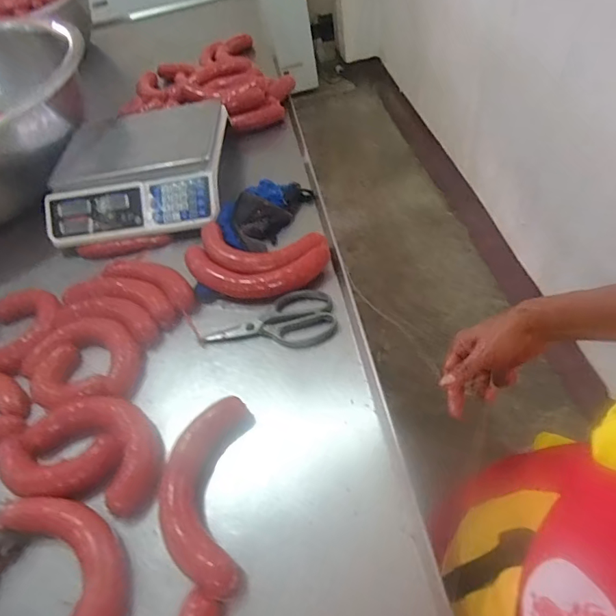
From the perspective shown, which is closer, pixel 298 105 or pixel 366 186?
pixel 366 186

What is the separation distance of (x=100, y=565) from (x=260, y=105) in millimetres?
907

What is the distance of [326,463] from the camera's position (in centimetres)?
52.9

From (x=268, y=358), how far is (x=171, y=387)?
0.143 metres

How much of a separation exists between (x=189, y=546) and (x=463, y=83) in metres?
1.632

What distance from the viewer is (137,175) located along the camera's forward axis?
816 mm

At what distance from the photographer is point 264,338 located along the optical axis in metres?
0.652

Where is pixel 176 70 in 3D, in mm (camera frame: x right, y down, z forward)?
(-352, -638, 1206)

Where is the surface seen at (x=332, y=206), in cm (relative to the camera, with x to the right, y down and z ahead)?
(11.8, -49.2, 217.4)

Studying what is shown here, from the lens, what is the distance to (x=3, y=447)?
591 millimetres

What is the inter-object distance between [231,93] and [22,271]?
58.0cm

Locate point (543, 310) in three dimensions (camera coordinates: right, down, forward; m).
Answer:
(0.253, 0.003, 0.481)

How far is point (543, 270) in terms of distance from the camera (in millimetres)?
1378

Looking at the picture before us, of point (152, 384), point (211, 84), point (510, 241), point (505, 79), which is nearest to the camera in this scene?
point (152, 384)

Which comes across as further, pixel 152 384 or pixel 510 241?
pixel 510 241

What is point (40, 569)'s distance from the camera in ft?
1.791

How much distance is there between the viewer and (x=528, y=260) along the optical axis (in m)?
1.465

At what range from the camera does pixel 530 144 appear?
1.335m

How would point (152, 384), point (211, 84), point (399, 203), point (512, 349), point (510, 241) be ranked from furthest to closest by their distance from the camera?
point (399, 203)
point (510, 241)
point (211, 84)
point (152, 384)
point (512, 349)

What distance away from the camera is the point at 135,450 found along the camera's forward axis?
553 mm

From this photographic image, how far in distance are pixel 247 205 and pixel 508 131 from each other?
42.93 inches

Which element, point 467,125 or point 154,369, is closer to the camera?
point 154,369

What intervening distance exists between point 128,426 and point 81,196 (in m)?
0.474
